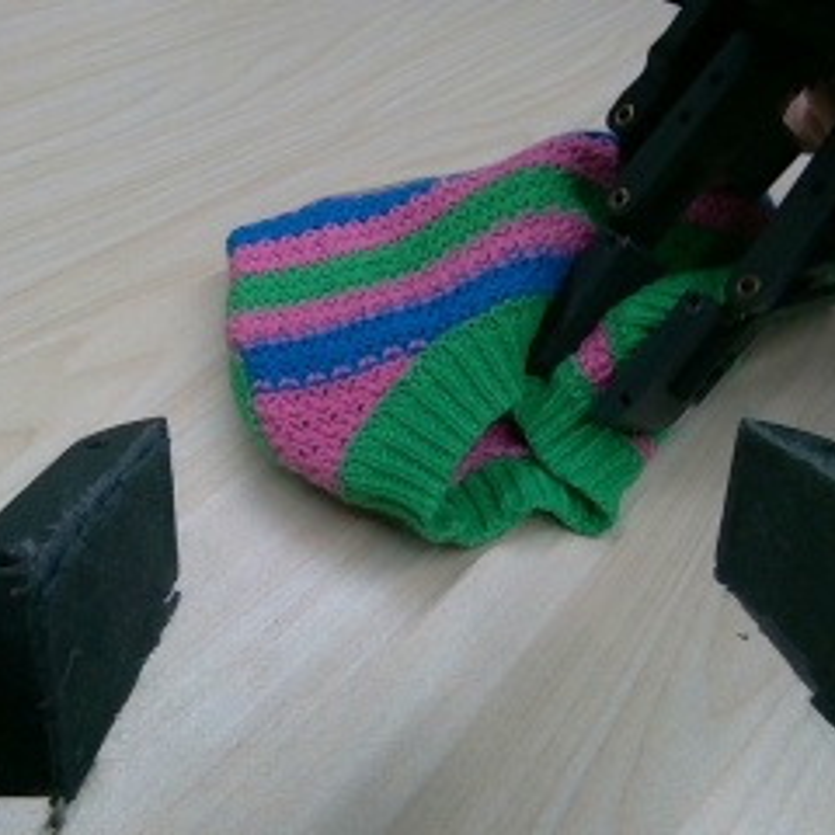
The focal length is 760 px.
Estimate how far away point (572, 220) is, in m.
0.192
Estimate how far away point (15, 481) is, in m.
0.187
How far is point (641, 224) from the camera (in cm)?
19.0
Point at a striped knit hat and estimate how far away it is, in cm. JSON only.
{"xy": [429, 328], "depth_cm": 18.5}
